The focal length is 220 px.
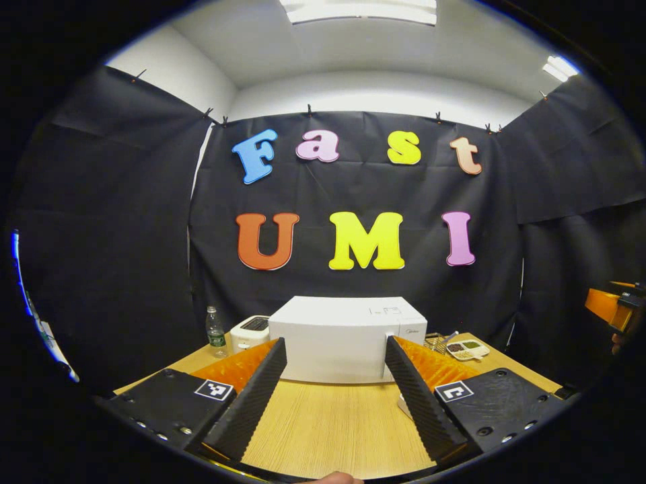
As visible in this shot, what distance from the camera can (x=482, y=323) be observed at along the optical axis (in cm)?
77.3

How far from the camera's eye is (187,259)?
88.2 centimetres

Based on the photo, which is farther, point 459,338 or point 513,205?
point 513,205

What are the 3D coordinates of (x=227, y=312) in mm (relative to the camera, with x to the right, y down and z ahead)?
(-469, 385, 920)

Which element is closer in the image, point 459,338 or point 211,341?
point 211,341

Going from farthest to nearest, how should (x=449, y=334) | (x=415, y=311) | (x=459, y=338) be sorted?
(x=449, y=334), (x=459, y=338), (x=415, y=311)

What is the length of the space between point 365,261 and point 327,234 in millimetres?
215

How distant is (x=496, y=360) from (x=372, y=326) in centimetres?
51.4

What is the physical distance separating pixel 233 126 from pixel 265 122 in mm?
205

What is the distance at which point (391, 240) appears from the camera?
36.30 inches

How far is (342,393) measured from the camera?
1.382ft

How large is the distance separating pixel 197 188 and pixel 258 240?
0.468 metres

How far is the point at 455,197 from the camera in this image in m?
0.889

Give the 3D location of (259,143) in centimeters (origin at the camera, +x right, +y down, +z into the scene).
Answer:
(-36.1, -61.5, 103.8)

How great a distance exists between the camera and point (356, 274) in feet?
3.011

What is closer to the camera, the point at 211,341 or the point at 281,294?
the point at 211,341

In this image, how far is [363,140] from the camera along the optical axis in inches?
39.41

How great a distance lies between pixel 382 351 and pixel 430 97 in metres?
1.632

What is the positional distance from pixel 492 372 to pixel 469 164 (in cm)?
122.8

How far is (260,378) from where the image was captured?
8.7 centimetres

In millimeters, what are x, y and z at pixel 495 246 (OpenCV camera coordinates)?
(852, 21, 816)

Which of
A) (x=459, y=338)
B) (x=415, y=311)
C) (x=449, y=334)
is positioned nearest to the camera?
(x=415, y=311)

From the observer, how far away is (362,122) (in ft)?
3.322
